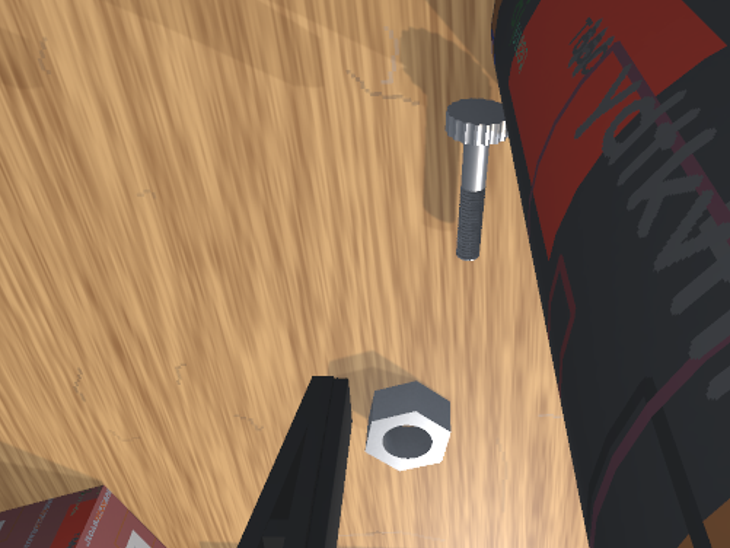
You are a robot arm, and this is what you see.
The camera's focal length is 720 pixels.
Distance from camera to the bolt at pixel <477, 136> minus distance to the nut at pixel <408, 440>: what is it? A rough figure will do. -0.06 meters
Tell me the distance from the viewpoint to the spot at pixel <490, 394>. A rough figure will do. 0.18 meters
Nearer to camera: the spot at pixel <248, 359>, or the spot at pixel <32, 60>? the spot at pixel <32, 60>
